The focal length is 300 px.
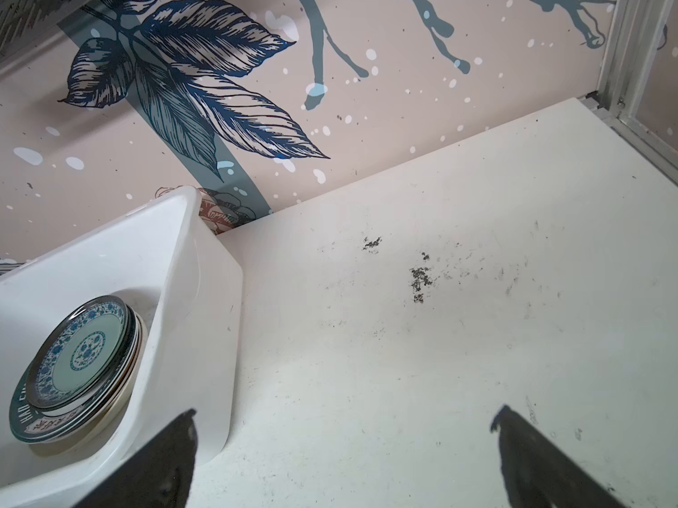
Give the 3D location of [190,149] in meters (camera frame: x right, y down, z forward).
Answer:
(-0.238, -0.157, 0.496)

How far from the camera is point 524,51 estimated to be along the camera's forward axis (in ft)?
1.326

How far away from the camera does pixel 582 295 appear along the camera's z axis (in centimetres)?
28.6

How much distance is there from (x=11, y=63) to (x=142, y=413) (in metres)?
0.468

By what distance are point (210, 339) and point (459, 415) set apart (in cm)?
26.8

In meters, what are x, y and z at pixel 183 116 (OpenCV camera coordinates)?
(-0.231, -0.192, 0.457)

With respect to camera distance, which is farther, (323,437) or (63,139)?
(63,139)

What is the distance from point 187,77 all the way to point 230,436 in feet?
1.433

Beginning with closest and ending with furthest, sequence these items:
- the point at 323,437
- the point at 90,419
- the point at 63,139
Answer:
the point at 323,437 < the point at 90,419 < the point at 63,139

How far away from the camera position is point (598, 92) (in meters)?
0.435

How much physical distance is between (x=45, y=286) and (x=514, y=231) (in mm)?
687

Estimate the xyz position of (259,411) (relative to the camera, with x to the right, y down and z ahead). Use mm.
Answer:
(-92, 171, 353)

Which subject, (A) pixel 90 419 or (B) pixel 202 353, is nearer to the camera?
(B) pixel 202 353

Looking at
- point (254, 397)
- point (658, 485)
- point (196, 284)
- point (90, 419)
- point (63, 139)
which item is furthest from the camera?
point (63, 139)

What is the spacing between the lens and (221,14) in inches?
14.69

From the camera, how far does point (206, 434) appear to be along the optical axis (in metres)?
0.309

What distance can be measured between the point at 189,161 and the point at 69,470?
0.410m

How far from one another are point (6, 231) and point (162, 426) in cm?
61.0

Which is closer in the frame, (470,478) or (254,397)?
(470,478)

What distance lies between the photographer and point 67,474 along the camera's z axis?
222mm

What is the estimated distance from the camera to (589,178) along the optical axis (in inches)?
13.80

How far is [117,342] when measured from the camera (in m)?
0.426

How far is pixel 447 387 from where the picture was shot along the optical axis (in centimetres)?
29.0
